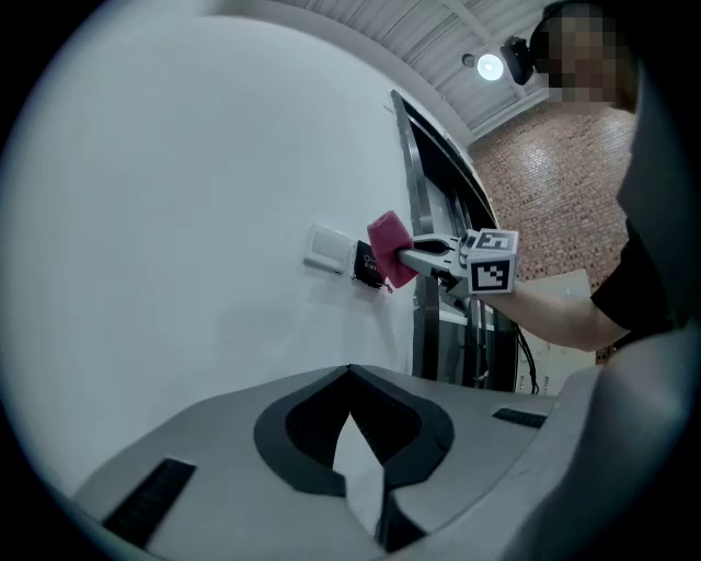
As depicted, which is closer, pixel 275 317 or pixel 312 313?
pixel 275 317

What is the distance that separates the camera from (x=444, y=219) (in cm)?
117.1

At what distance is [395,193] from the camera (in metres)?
0.511

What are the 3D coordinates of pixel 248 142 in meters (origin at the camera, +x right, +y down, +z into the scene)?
(-0.223, -0.288, 0.267)

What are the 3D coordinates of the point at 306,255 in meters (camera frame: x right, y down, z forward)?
(-0.079, -0.034, 0.285)

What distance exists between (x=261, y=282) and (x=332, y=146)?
0.424m

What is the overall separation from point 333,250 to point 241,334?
0.706 feet

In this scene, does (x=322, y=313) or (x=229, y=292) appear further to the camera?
(x=322, y=313)

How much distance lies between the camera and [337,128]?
44.0 centimetres

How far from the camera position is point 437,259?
242mm

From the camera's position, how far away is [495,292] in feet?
0.608

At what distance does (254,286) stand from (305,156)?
1.074 feet

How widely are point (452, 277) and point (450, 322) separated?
83.9 centimetres

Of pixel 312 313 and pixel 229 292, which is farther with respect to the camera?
pixel 312 313

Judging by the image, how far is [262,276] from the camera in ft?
0.807

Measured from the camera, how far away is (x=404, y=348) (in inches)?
14.68

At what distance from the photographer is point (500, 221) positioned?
2245 mm

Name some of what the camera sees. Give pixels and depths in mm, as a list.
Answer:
- cloth (389, 251): 277 mm
- switches (325, 251): 308 mm
